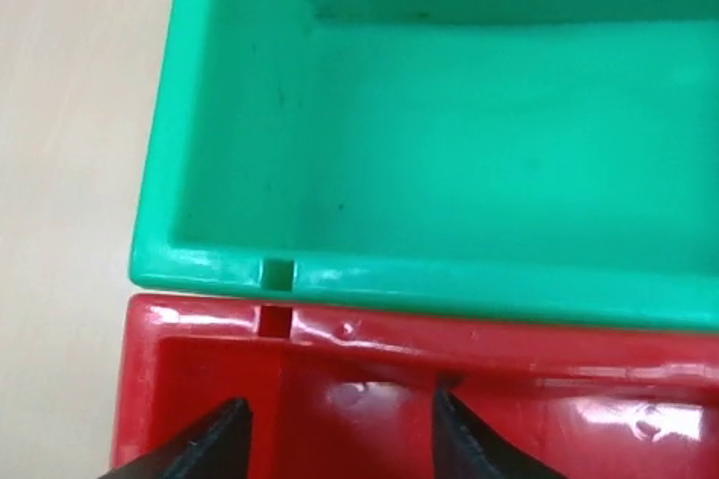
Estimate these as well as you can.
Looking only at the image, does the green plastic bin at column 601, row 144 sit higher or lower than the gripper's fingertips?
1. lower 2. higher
2
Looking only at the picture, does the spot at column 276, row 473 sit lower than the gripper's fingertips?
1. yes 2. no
1
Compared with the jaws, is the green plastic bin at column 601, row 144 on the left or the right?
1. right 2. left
1
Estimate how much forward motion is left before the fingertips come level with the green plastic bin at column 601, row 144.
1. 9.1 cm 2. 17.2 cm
1
